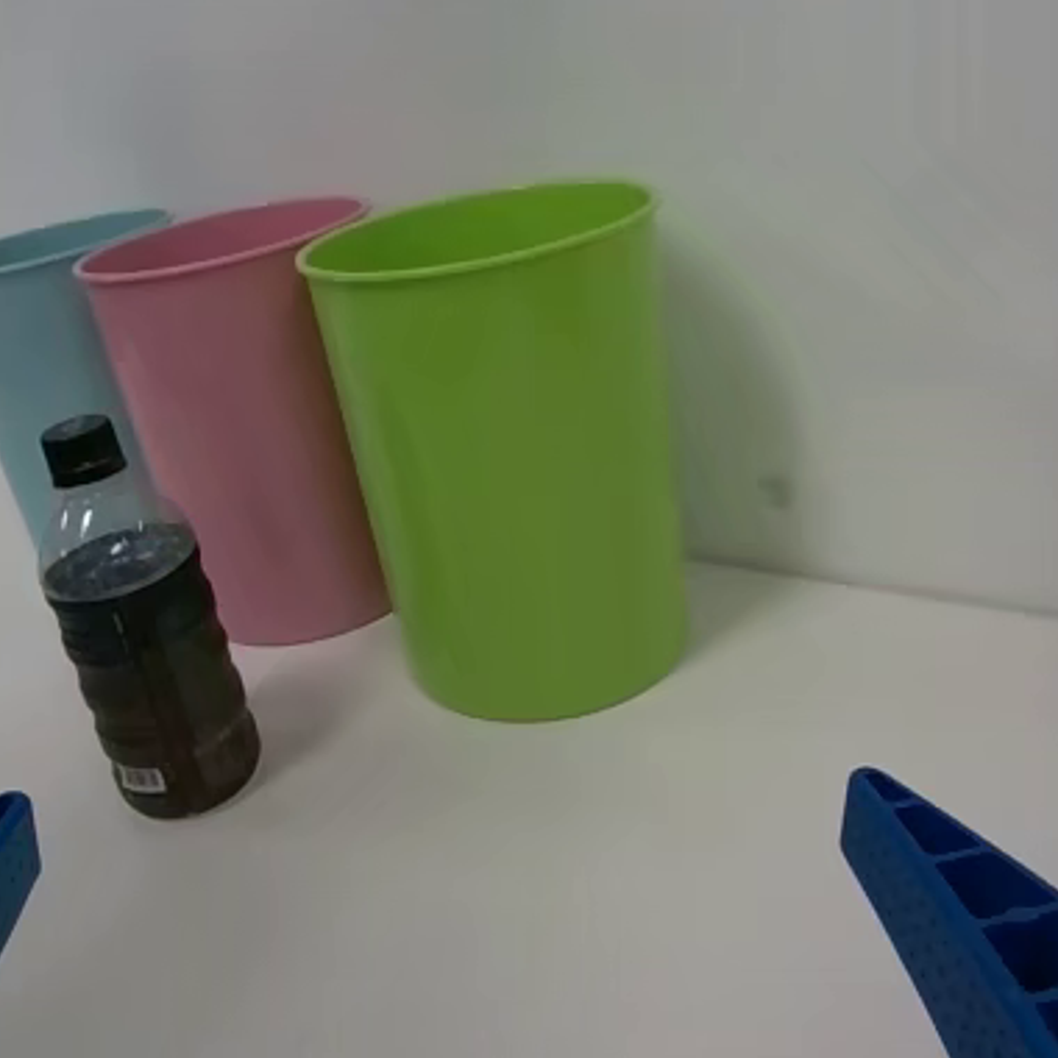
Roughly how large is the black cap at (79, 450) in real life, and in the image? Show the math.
Actual size ≈ 2.8 cm
Endpoints: (48, 461), (115, 439)
Size in pixels = √((115 - 48)² + (461 - 439)²) = 71 px
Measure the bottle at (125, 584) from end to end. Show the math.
Actual size ≈ 18.5 cm
Endpoints: (70, 419), (201, 809)
Size in pixels = √((201 - 70)² + (809 - 419)²) = 411 px
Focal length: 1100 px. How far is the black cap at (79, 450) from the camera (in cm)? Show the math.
Distance from the camera = focal length · actual size / size in pixels = 1100 · 2.8 / 71 = 43.4 cm
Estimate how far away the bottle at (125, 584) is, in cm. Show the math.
Distance from the camera = focal length · actual size / size in pixels = 1100 · 18.5 / 411 = 49.5 cm
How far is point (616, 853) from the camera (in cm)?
43.2
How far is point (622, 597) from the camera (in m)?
0.496
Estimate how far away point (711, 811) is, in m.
0.444
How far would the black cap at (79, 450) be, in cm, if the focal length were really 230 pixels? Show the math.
Distance from the camera = focal length · actual size / size in pixels = 230 · 2.8 / 71 = 9.1 cm
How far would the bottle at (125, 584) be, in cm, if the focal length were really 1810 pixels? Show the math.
Distance from the camera = focal length · actual size / size in pixels = 1810 · 18.5 / 411 = 81.5 cm
